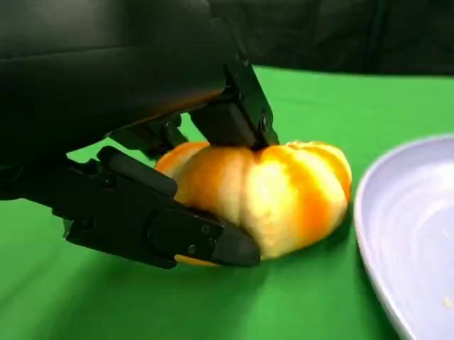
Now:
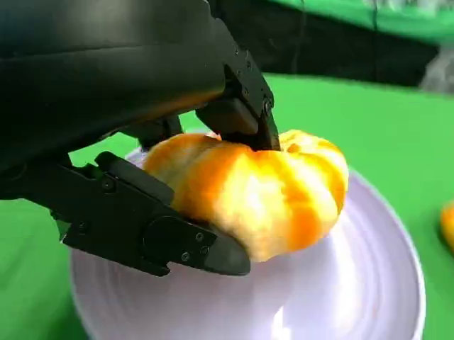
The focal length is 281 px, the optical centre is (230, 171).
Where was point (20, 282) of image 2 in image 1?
[280, 304]
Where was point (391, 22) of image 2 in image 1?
out of view
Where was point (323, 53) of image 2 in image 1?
out of view
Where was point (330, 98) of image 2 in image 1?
out of view
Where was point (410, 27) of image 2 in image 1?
out of view
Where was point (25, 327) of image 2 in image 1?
out of view
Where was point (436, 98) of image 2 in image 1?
out of view
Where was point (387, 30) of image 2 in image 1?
out of view
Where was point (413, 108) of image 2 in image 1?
out of view
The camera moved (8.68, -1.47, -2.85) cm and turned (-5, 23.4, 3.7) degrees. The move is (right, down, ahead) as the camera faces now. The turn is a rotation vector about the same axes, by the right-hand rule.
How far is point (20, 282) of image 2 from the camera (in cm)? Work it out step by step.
Same point in image 1: (280, 304)
Lens distortion: small
Without the rotation = (280, 304) rotated by (5, -23.4, -3.7) degrees = (171, 276)
Parallax in x = 171 - 20 = 151 px
Pixels from centre = 171 - 230 = -59 px
Depth = (focal length * move right - pixels from centre * move ahead) / parallax = (281 * 8.68 - (-59) * (-2.85)) / 151 = (2439.08 - 168.15) / 151 = 2270.93 / 151 = 15.0 cm
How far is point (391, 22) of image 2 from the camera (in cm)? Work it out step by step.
Same point in image 1: out of view, so can't triangulate
Estimated depth ≈ 67.8 cm
